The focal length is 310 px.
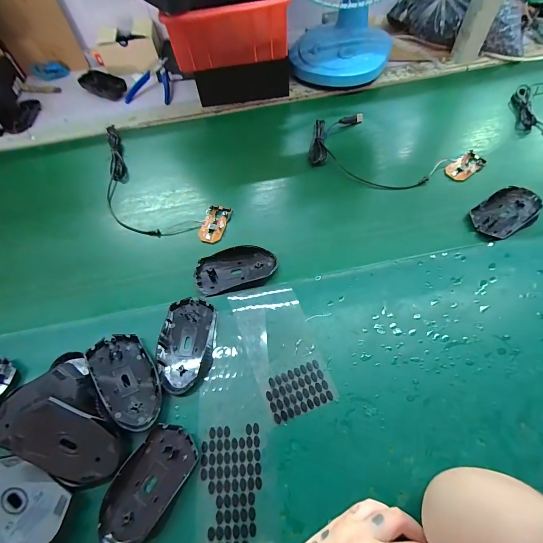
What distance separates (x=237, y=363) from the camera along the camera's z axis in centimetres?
37.0

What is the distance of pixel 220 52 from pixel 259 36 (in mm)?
69

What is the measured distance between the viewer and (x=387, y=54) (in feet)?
2.083

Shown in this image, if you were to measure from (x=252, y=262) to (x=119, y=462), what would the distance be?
27.9cm

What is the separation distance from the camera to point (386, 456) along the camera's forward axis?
32.1cm

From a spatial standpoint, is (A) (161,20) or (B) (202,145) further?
(B) (202,145)

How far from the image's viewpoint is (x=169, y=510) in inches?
12.13

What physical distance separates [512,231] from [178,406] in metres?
0.510

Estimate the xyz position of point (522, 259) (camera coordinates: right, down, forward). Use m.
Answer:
(0.341, -0.017, 0.418)

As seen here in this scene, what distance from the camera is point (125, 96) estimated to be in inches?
26.11

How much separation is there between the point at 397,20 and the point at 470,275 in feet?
2.269

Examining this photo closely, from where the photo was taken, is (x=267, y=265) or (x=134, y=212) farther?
(x=134, y=212)

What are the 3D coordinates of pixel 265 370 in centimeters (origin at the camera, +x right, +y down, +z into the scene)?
(-0.7, 11.7, 36.4)

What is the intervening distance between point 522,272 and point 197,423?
0.454m

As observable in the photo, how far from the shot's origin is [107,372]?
0.354 meters

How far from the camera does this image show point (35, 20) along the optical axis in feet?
2.182

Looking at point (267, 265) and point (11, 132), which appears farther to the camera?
point (11, 132)

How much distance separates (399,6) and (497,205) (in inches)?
23.99

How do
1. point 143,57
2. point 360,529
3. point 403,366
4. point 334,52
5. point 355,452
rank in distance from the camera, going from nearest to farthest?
point 360,529 → point 355,452 → point 403,366 → point 334,52 → point 143,57

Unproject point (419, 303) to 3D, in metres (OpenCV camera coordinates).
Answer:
(0.191, 0.041, 0.399)

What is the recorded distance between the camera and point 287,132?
683 mm

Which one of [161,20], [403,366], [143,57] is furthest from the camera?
[143,57]

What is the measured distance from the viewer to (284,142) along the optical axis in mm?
691
